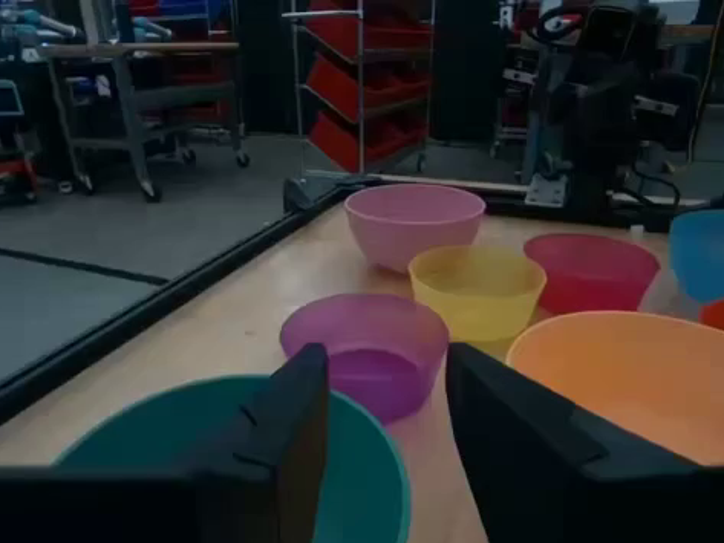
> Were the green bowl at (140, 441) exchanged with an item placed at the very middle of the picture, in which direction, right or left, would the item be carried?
Left
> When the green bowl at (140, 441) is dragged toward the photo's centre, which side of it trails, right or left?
Left
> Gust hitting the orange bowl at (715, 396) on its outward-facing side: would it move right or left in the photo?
Left
